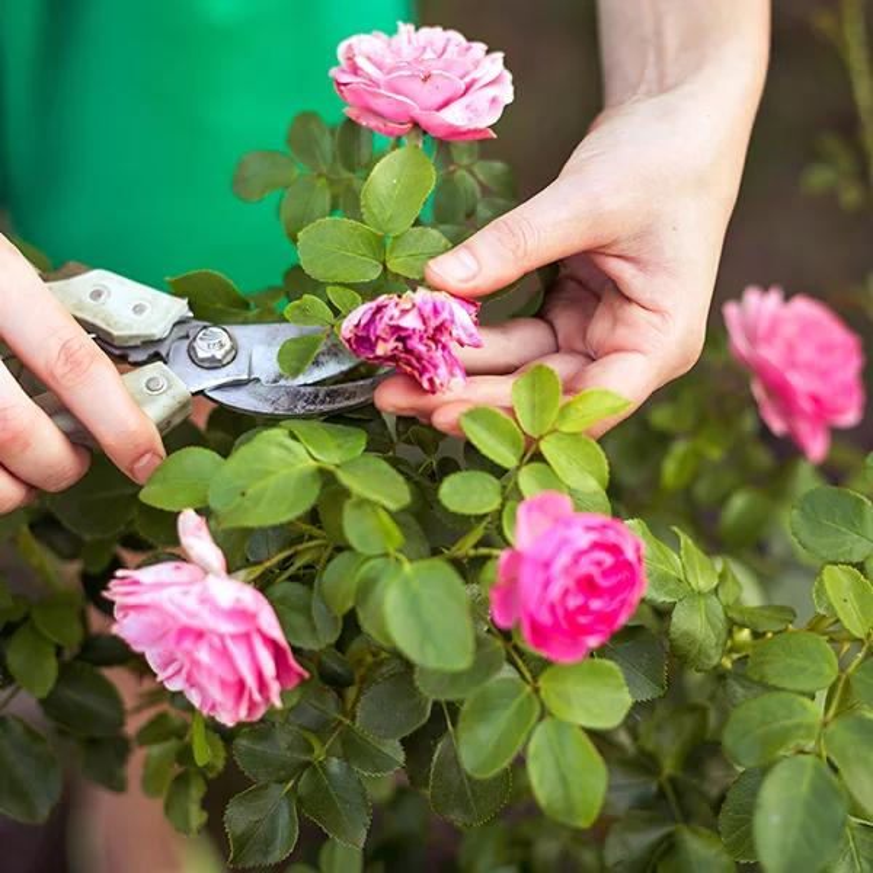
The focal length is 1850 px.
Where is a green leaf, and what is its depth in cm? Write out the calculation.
Location: (431, 616)
Edges: (415, 562), (448, 670)
Apparent size = √((448 - 415)² + (670 - 562)²) = 113 px
Physical size ≈ 3.9 cm
Distance from the camera = focal length × physical size / apparent size = 1850 × 3.9 / 113 = 63.8 cm
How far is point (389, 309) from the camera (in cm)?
67.9
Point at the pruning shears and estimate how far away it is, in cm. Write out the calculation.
Location: (198, 357)
Edges: (50, 287), (370, 397)
Apparent size = √((370 - 50)² + (397 - 287)²) = 338 px
Physical size ≈ 14.0 cm
Distance from the camera = focal length × physical size / apparent size = 1850 × 14.0 / 338 = 76.6 cm
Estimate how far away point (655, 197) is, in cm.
79.4
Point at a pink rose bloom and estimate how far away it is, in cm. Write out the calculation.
Location: (205, 630)
Edges: (149, 566), (272, 704)
Apparent size = √((272 - 149)² + (704 - 566)²) = 185 px
Physical size ≈ 6.5 cm
Distance from the camera = focal length × physical size / apparent size = 1850 × 6.5 / 185 = 65.0 cm
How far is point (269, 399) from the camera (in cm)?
76.1
